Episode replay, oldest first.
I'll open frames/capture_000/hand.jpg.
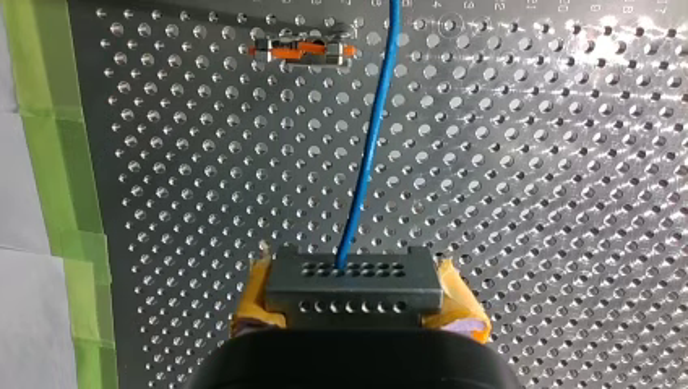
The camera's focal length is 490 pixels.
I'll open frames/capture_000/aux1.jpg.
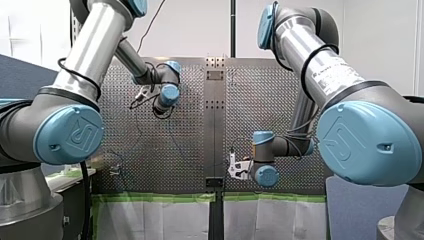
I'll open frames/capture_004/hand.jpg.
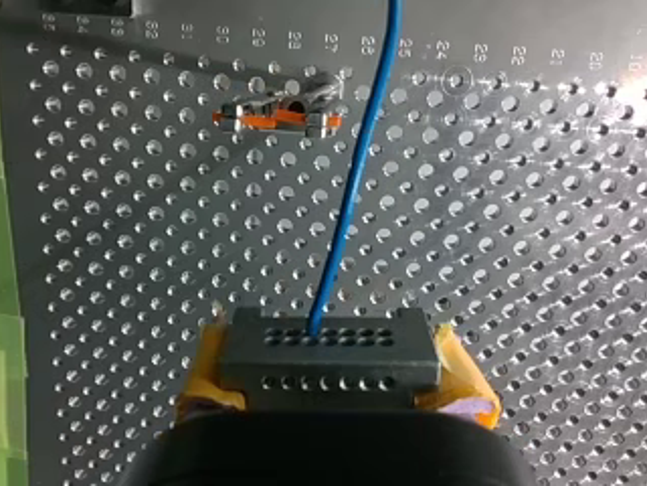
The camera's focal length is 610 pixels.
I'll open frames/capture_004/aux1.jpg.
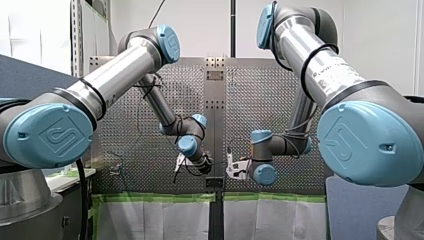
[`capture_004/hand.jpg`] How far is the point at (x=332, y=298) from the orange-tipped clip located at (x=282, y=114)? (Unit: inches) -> Around 8.0 in, point to point.
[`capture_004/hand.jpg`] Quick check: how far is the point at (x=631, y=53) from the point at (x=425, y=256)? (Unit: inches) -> Close to 6.0 in.
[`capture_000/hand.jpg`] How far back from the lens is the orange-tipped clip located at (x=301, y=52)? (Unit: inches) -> That's 7.2 in.
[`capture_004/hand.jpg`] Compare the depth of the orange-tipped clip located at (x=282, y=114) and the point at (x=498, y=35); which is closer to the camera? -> Going with the orange-tipped clip located at (x=282, y=114).
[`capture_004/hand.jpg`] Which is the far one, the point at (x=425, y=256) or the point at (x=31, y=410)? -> The farther one is the point at (x=31, y=410).
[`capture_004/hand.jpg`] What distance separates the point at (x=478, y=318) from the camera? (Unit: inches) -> 14.7 in, roughly.
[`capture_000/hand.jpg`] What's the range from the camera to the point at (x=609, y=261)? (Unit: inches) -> 14.7 in or so.
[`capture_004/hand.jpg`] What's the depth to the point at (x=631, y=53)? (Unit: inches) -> Approximately 12.7 in.
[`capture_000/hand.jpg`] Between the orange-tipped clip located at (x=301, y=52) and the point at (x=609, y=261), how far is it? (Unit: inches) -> 12.0 in or so.
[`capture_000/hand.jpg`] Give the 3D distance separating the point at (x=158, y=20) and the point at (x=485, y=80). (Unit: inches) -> Best guess: 9.0 in.
